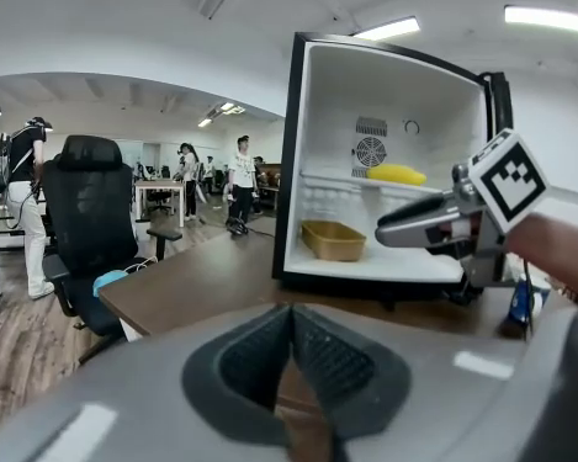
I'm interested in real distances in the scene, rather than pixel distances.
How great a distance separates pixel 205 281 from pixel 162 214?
3.905 metres

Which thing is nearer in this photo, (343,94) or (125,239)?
(343,94)

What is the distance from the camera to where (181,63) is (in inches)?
65.25

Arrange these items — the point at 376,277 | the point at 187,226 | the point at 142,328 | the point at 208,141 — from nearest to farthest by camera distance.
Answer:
the point at 142,328, the point at 376,277, the point at 187,226, the point at 208,141

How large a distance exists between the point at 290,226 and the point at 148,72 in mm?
2791

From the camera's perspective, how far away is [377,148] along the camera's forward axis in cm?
45.3

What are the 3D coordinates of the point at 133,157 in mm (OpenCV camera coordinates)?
(-3647, -1661, 3367)

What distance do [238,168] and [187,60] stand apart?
1.759 m

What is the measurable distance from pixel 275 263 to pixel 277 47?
12.876 feet

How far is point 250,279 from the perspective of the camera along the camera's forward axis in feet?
1.268

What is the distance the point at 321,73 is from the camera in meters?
0.308

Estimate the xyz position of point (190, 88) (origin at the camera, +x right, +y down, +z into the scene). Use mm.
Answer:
(-1325, -1892, 1884)

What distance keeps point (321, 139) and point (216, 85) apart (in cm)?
270.1

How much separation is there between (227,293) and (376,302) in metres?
0.282

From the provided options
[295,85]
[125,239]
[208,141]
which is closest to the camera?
[295,85]

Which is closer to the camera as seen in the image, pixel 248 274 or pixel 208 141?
pixel 248 274

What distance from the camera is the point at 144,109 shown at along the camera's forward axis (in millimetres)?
3169

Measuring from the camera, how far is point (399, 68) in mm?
248

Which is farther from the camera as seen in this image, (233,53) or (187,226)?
(187,226)

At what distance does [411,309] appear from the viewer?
309mm

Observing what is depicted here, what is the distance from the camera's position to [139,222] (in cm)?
215.9

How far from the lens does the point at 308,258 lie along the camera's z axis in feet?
1.229

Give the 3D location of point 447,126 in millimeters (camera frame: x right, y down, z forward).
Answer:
(399, -250, 337)
